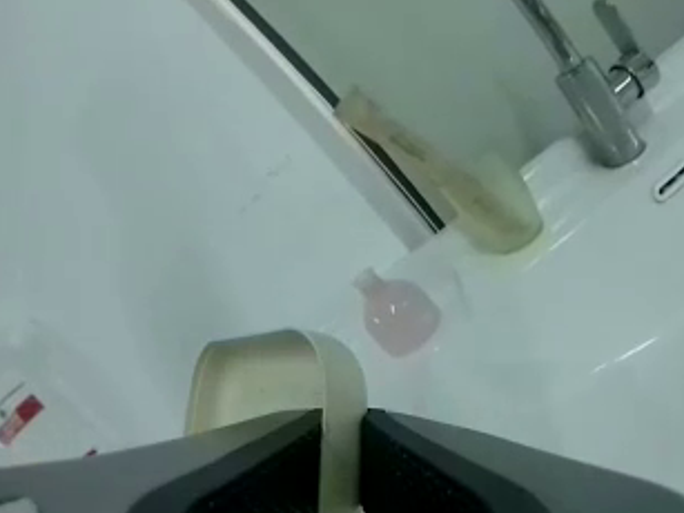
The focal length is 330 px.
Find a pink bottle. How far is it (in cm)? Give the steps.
Pixel: (402, 317)
Edge pixels: (368, 333), (415, 286)
Apparent span = √((415 - 368)² + (333 - 286)²) = 66 px
Actual span ≈ 7.1 cm
Distance from the camera = focal length × actual span / apparent span = 330 × 7.1 / 66 = 35.5 cm
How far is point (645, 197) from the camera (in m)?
0.24
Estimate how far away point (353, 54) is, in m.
0.50
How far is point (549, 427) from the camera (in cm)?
20.2
